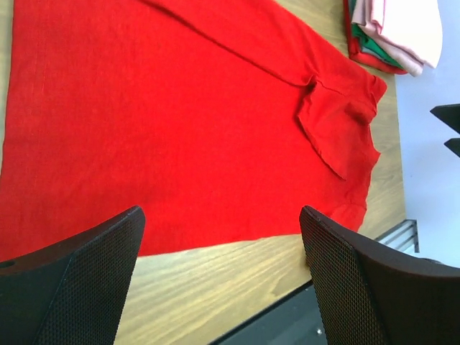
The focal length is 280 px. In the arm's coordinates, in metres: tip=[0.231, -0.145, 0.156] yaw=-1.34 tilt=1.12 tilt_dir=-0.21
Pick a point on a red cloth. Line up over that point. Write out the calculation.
Red cloth: at (177, 108)
Going straight down, the gripper lands at: (122, 205)
Error right in the picture ≈ 0.055 m
Error up in the picture ≈ 0.101 m
Picture right, in the arm's axes = (cos(yaw), sin(yaw)) = (cos(-1.34), sin(-1.34)) = (0.229, -0.973)
Picture up, in the arm's axes = (-sin(yaw), cos(yaw)) = (0.973, 0.229)
Move = error right · picture right + error up · picture up = 0.055 · (0.229, -0.973) + 0.101 · (0.973, 0.229) = (0.111, -0.030) m
New position = tip + move = (0.231, -0.145) + (0.111, -0.030) = (0.342, -0.175) m
Distance to move = √(0.111² + (-0.030)²) = 0.115 m
Lined up already (within 0.02 m)? 0.115 ≥ 0.02, so no
